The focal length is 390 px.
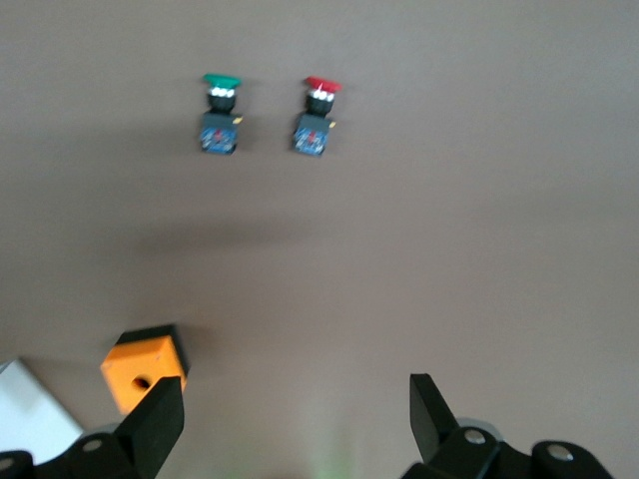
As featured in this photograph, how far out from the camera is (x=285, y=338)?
541 mm

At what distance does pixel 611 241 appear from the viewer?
53.0 centimetres

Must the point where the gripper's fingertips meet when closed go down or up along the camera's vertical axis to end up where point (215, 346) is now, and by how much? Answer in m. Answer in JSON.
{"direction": "down", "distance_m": 0.087}

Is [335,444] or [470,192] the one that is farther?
[335,444]

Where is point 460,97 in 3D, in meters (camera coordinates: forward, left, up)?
(0.441, -0.159, 0.165)

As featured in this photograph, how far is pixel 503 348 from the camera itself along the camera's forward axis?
58.2 centimetres

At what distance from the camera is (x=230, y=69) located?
409 millimetres

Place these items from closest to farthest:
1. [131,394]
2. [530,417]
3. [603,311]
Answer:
[131,394] → [603,311] → [530,417]

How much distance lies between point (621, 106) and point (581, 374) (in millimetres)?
413

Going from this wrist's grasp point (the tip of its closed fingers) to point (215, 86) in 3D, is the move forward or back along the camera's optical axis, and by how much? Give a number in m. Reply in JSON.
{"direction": "forward", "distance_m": 0.226}

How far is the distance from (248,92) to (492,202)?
32.8cm

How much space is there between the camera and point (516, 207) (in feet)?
1.63

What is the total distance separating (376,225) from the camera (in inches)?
19.29

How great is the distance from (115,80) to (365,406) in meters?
0.55

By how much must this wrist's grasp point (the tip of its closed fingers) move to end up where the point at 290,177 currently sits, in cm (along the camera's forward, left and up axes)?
(29.4, 2.7, 13.5)

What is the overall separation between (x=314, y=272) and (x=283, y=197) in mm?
109

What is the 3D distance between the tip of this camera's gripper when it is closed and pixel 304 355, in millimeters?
405

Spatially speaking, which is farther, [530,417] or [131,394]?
[530,417]

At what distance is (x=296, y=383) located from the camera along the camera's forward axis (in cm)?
57.2

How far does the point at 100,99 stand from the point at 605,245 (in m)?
0.66

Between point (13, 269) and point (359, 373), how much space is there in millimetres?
476

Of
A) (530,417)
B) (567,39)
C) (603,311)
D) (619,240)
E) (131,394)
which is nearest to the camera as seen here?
(567,39)

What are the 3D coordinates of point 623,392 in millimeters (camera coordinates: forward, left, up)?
(640, -504, -254)

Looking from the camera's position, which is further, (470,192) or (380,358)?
(380,358)

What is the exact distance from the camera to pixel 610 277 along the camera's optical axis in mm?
552

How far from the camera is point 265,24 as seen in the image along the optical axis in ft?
1.30

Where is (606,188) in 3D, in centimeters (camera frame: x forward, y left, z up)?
(49.9, -37.2, 6.9)
